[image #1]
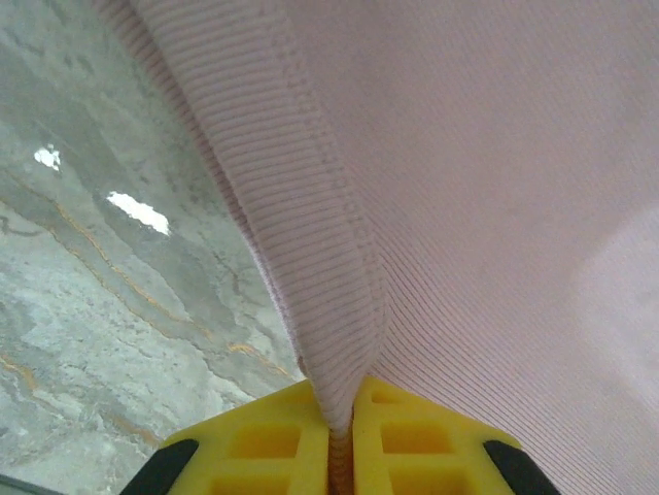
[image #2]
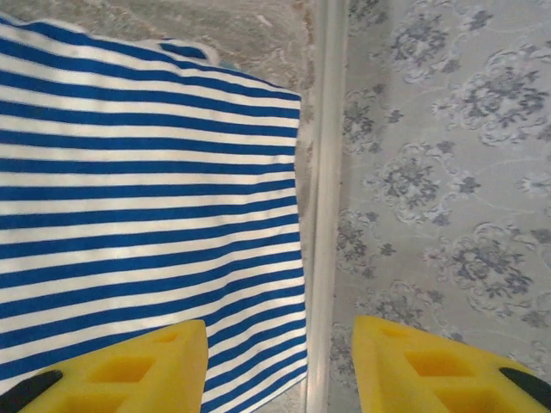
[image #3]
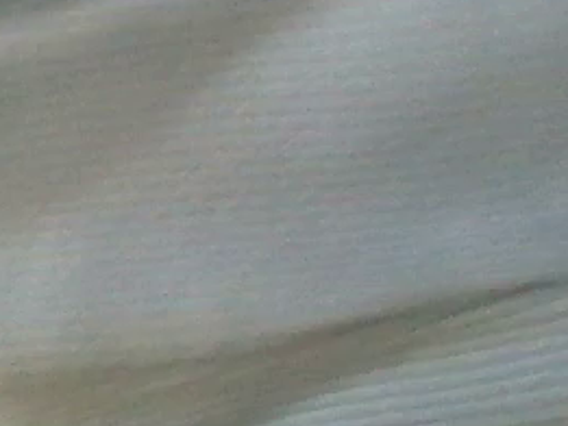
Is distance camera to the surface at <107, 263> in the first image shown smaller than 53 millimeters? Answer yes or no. No
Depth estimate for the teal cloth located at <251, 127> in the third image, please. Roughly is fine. It's roughly 89 millimeters from the lens.
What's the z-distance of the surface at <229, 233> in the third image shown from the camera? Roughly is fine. Approximately 90 millimeters.
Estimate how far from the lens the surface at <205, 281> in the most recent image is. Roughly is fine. About 90 millimeters from the camera.
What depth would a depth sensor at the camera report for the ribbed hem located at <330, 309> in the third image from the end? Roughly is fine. It's 78 millimeters away.
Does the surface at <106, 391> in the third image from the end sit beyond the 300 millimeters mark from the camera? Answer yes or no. No
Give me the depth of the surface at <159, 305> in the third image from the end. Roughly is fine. Looks like 106 millimeters.
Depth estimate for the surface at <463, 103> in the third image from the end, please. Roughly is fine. Approximately 99 millimeters.
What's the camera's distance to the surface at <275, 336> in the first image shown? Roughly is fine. 116 millimeters.
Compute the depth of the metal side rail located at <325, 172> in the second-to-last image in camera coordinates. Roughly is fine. Depth: 281 millimeters.
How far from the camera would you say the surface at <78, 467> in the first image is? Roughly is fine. That's 121 millimeters.
